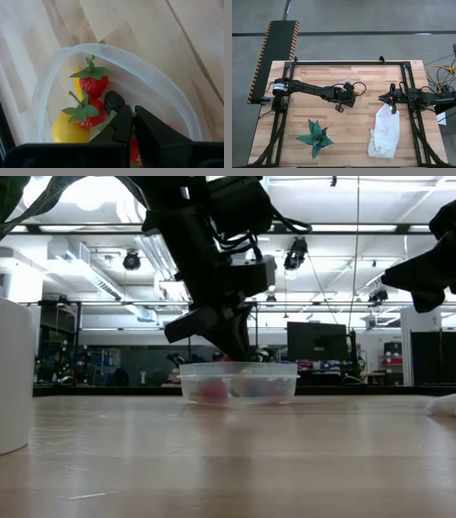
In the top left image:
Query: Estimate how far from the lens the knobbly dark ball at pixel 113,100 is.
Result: 15.5 cm
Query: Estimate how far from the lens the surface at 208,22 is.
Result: 12.4 cm
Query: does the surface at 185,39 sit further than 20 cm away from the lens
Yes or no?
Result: no
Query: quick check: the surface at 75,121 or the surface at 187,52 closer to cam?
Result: the surface at 187,52
